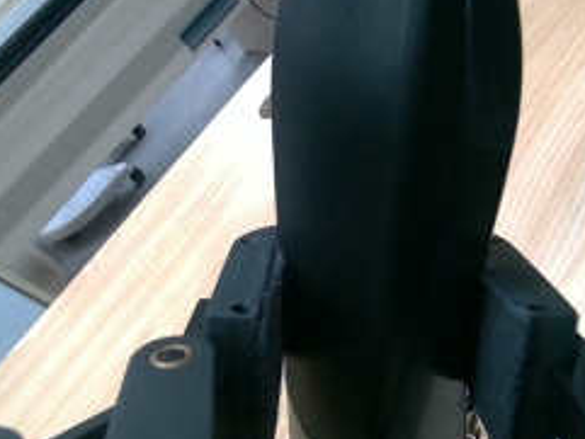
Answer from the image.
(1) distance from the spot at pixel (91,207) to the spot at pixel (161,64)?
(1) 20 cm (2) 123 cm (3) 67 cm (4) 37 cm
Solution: (3) 67 cm
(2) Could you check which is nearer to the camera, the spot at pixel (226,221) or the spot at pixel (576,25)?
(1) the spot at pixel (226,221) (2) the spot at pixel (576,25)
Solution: (2) the spot at pixel (576,25)
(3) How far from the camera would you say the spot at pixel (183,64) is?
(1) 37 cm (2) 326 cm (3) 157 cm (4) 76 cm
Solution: (3) 157 cm
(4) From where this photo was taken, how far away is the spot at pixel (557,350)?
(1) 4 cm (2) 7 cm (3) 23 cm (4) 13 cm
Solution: (2) 7 cm
